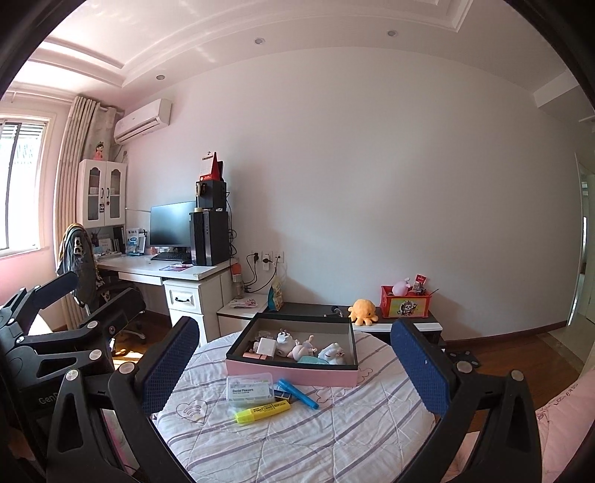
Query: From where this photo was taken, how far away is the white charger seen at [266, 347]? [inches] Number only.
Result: 19.7
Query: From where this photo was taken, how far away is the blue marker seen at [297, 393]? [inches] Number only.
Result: 14.9
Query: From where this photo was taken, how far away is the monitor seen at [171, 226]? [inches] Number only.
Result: 67.0
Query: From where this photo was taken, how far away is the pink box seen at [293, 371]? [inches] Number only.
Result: 16.6
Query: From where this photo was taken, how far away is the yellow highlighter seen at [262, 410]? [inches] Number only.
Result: 13.2
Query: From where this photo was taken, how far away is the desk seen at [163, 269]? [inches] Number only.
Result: 53.9
